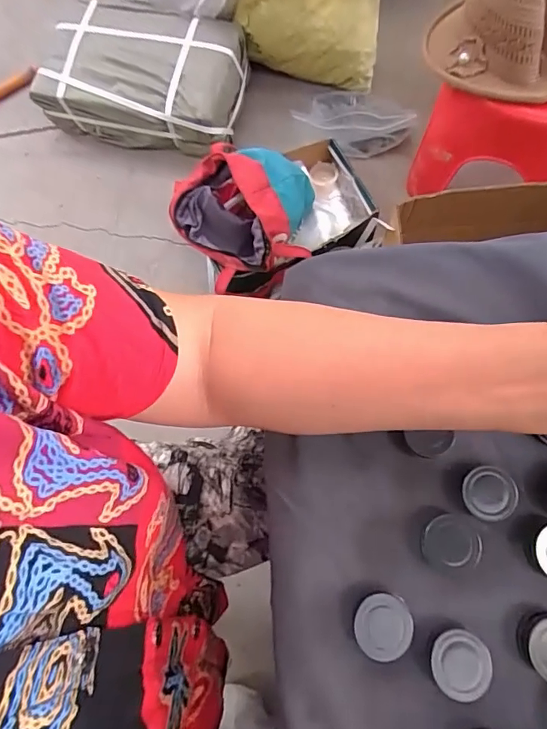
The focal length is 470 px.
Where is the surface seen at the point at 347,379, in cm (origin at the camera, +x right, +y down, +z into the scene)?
(4.3, 0.7, 26.8)

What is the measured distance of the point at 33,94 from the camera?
90.8 centimetres

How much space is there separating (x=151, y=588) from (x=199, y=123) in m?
0.796

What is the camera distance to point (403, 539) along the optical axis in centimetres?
30.6

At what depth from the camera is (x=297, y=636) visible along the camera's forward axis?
0.296 metres

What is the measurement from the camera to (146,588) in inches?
13.66

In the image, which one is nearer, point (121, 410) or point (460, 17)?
point (121, 410)

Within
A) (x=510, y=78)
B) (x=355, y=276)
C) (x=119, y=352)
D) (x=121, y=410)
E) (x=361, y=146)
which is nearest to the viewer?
(x=119, y=352)

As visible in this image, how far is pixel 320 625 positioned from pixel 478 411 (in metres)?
0.158

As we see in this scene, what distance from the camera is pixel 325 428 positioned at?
29.9 centimetres

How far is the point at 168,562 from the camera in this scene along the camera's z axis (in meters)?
0.379

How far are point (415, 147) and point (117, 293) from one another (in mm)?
891

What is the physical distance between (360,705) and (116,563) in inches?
6.21

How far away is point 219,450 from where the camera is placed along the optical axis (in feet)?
1.375

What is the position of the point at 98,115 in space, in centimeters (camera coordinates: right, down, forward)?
(-33.3, -48.5, 90.8)

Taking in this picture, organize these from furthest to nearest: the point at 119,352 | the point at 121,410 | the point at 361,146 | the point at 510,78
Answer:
1. the point at 361,146
2. the point at 510,78
3. the point at 121,410
4. the point at 119,352

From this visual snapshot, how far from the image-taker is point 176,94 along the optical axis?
86.5cm

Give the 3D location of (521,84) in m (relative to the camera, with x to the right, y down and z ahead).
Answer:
(0.390, -0.440, 0.660)

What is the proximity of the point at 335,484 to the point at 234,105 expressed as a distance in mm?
852

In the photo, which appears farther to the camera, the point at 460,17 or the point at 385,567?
the point at 460,17

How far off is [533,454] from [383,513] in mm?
110

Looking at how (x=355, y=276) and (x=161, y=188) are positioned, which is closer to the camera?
(x=355, y=276)

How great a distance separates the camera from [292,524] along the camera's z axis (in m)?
0.317
